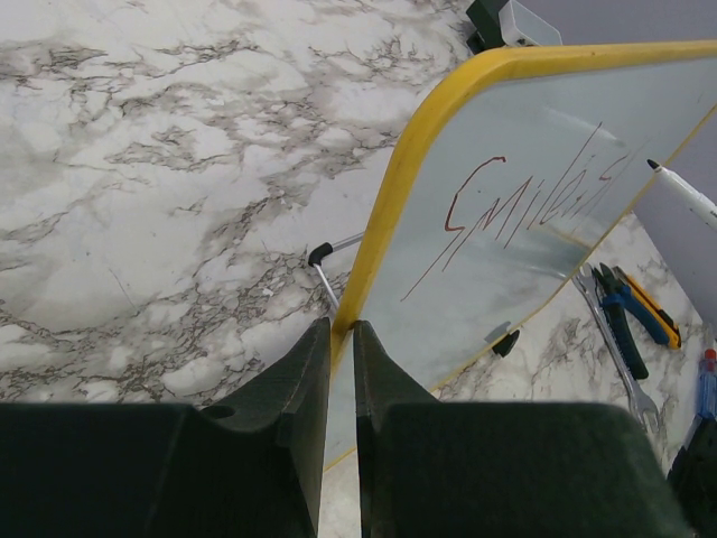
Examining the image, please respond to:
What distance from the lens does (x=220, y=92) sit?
39.1 centimetres

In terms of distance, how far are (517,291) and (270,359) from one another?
0.609 ft

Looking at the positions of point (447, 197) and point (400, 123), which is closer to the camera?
point (447, 197)

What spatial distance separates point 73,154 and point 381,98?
12.56 inches

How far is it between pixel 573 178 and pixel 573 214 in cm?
5.9

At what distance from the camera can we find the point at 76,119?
31.9 cm

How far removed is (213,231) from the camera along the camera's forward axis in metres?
0.339

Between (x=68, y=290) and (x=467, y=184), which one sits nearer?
(x=467, y=184)

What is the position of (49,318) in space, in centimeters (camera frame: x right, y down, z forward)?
(-19.1, 2.7, 26.6)

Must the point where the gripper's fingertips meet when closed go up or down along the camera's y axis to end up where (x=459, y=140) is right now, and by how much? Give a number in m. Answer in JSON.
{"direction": "up", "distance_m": 0.056}

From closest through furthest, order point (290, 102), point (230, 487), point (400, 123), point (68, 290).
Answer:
point (230, 487) < point (68, 290) < point (290, 102) < point (400, 123)

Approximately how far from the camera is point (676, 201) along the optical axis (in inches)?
27.37

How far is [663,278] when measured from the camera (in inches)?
27.08

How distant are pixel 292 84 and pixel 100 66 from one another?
0.556ft

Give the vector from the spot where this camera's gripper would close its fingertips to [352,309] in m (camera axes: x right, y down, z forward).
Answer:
(0.004, -0.007, -0.008)

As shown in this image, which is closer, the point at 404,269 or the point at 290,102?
the point at 404,269

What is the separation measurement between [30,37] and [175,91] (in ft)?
0.334

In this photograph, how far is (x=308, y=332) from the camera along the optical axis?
0.132 meters

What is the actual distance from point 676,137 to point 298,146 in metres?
0.304

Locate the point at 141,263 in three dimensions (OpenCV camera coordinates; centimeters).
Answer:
(-15.4, -0.7, 30.4)

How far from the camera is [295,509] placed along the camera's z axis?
7.9cm

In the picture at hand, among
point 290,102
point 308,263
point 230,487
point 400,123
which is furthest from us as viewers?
point 400,123

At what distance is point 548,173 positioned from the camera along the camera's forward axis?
7.37 inches

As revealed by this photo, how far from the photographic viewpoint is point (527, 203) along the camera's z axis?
19.5 centimetres

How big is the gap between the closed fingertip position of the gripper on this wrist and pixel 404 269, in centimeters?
3.0

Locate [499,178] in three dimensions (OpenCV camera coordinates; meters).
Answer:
(0.049, -0.034, 0.156)

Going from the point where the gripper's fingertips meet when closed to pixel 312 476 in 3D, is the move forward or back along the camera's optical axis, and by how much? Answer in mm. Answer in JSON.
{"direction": "back", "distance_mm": 47}
